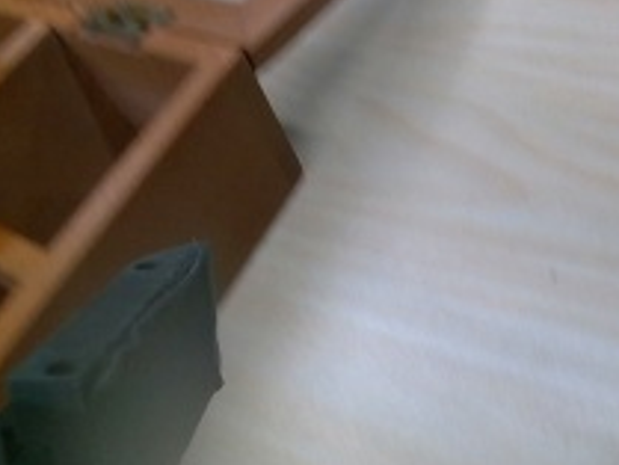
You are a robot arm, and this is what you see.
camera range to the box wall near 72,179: 0.207 m
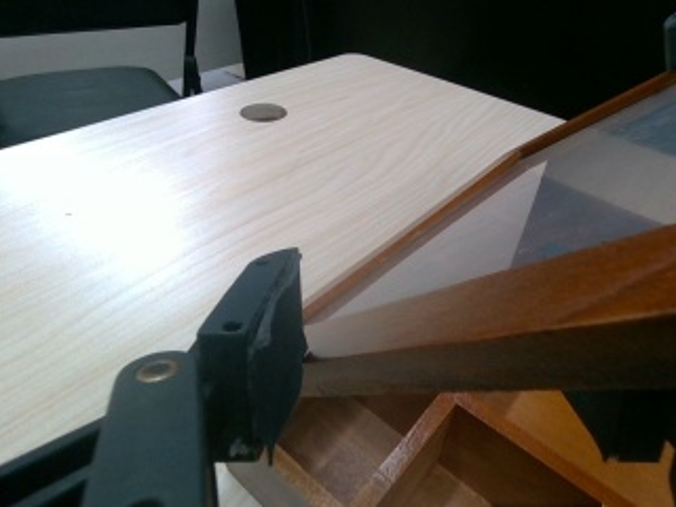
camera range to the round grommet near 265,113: 0.499 m
